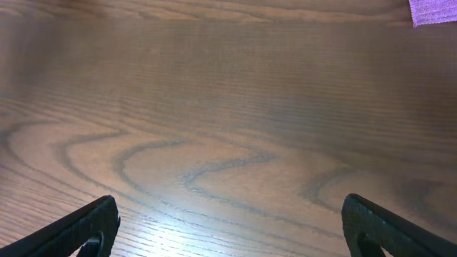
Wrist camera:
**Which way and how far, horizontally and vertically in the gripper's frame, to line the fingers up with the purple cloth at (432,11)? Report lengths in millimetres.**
right: 228 mm / up: 82 mm

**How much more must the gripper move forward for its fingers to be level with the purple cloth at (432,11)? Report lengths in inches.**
about 8.5 in

